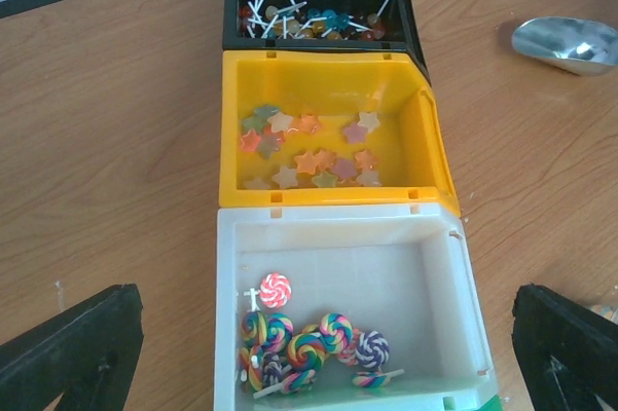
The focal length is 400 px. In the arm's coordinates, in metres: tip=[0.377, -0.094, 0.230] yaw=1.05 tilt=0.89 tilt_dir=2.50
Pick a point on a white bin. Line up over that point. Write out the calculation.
White bin: at (387, 266)
Where the gripper would land: (285, 341)
Offset right in the picture ≈ 0.078 m
Offset up in the picture ≈ 0.056 m
Picture right, in the arm's axes = (cos(yaw), sin(yaw)) = (cos(1.05), sin(1.05)) = (0.498, 0.867)
Picture up, in the arm's axes = (-sin(yaw), cos(yaw)) = (-0.867, 0.498)
Move = offset right · picture right + offset up · picture up = 0.078 · (0.498, 0.867) + 0.056 · (-0.867, 0.498) = (-0.010, 0.096) m
Target = tip + move = (0.377, -0.094) + (-0.010, 0.096) = (0.367, 0.002) m
Distance to move = √((-0.010)² + 0.096²) = 0.097 m
Lined up before moving (within 0.02 m)? 0.097 ≥ 0.02, so no
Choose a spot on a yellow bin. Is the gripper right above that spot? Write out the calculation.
Yellow bin: at (330, 86)
Where the gripper would land: (285, 341)
Offset right in the picture ≈ 0.026 m
Offset up in the picture ≈ 0.190 m
Picture right, in the arm's axes = (cos(yaw), sin(yaw)) = (cos(1.05), sin(1.05)) = (0.498, 0.867)
Picture up, in the arm's axes = (-sin(yaw), cos(yaw)) = (-0.867, 0.498)
Move = offset right · picture right + offset up · picture up = 0.026 · (0.498, 0.867) + 0.190 · (-0.867, 0.498) = (-0.152, 0.117) m
Target = tip + move = (0.377, -0.094) + (-0.152, 0.117) = (0.225, 0.023) m
Distance to move = √((-0.152)² + 0.117²) = 0.192 m
Lined up (within 0.02 m)? 0.192 ≥ 0.02, so no
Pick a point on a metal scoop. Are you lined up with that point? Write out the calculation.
Metal scoop: at (583, 46)
Where the gripper would land: (285, 341)
Offset right in the picture ≈ 0.284 m
Offset up in the picture ≈ 0.274 m
Picture right, in the arm's axes = (cos(yaw), sin(yaw)) = (cos(1.05), sin(1.05)) = (0.498, 0.867)
Picture up, in the arm's axes = (-sin(yaw), cos(yaw)) = (-0.867, 0.498)
Move = offset right · picture right + offset up · picture up = 0.284 · (0.498, 0.867) + 0.274 · (-0.867, 0.498) = (-0.096, 0.383) m
Target = tip + move = (0.377, -0.094) + (-0.096, 0.383) = (0.281, 0.289) m
Distance to move = √((-0.096)² + 0.383²) = 0.395 m
Lined up (within 0.02 m)? 0.395 ≥ 0.02, so no
